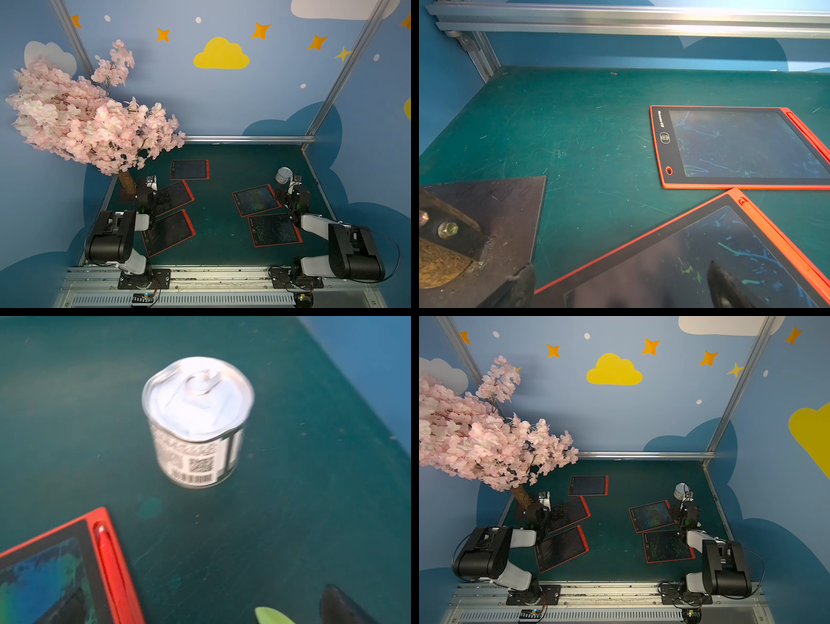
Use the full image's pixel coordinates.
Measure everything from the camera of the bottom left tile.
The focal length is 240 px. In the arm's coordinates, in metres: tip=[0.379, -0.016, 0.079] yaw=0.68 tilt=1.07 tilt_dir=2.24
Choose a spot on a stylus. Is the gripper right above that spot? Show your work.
Stylus: at (118, 588)
Going straight down, the gripper lands at: (196, 620)
Gap right in the image ~ -0.053 m
Gap up in the image ~ 0.016 m
Image right, in the arm's axes = (cos(yaw), sin(yaw)) = (cos(0.68), sin(0.68)) = (0.778, 0.629)
Image up, in the arm's axes = (-sin(yaw), cos(yaw)) = (-0.629, 0.778)
Move = gap right * image right + gap up * image up = -0.053 * (0.778, 0.629) + 0.016 * (-0.629, 0.778) = (-0.051, -0.021) m
Target = tip + move = (0.379, -0.016) + (-0.051, -0.021) = (0.328, -0.037) m
Distance to move = sqrt((-0.051)**2 + (-0.021)**2) = 0.055 m
Lined up (within 0.02 m)? 0.055 >= 0.02, so no
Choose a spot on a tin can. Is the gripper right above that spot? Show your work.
Tin can: at (197, 423)
Going straight down, the gripper lands at: (196, 620)
Gap right in the image ~ -0.001 m
Gap up in the image ~ 0.105 m
Image right, in the arm's axes = (cos(yaw), sin(yaw)) = (cos(0.68), sin(0.68)) = (0.778, 0.629)
Image up, in the arm's axes = (-sin(yaw), cos(yaw)) = (-0.629, 0.778)
Move = gap right * image right + gap up * image up = -0.001 * (0.778, 0.629) + 0.105 * (-0.629, 0.778) = (-0.067, 0.081) m
Target = tip + move = (0.379, -0.016) + (-0.067, 0.081) = (0.312, 0.065) m
Distance to move = sqrt((-0.067)**2 + 0.081**2) = 0.105 m
Lined up (within 0.02 m)? 0.105 >= 0.02, so no
